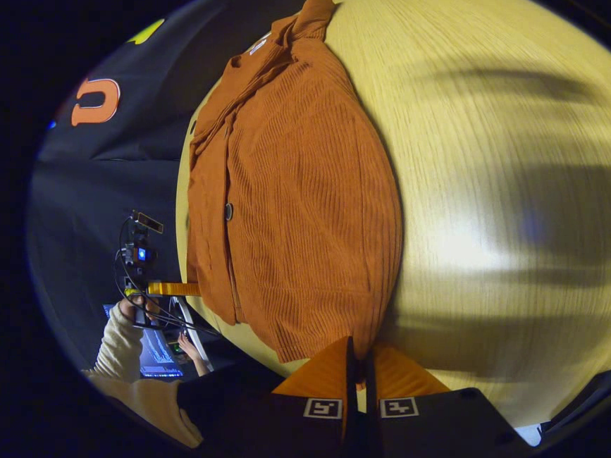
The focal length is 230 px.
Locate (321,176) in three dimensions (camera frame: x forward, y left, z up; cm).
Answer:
(14.6, -1.0, 3.9)

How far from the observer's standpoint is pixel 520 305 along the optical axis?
62mm

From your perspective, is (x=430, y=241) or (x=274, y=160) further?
(x=274, y=160)

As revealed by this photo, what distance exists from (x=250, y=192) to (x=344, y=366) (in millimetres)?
185

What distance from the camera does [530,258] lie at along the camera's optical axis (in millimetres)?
61

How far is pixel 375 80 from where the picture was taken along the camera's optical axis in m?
0.122

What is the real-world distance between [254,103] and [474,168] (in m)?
0.256

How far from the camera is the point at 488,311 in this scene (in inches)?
2.95

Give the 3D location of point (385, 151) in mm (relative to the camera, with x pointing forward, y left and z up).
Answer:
(118, -44, 51)

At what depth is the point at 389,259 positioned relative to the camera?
0.112 m

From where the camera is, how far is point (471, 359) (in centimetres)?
7.7

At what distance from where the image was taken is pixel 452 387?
0.273 ft

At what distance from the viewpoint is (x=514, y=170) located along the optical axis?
0.066 meters

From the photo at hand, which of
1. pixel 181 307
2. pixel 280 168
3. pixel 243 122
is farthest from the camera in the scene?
pixel 181 307

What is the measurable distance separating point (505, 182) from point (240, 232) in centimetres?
23.1

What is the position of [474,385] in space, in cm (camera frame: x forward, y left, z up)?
(7.2, -8.8, -10.5)

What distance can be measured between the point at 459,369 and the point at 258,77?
363mm

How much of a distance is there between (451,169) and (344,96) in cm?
9.5

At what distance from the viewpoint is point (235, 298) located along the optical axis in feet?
0.884

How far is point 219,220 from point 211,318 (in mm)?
307

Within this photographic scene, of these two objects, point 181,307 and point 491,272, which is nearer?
point 491,272

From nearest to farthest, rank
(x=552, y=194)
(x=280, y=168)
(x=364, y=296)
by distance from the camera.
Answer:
(x=552, y=194)
(x=364, y=296)
(x=280, y=168)

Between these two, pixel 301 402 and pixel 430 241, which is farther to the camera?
pixel 430 241
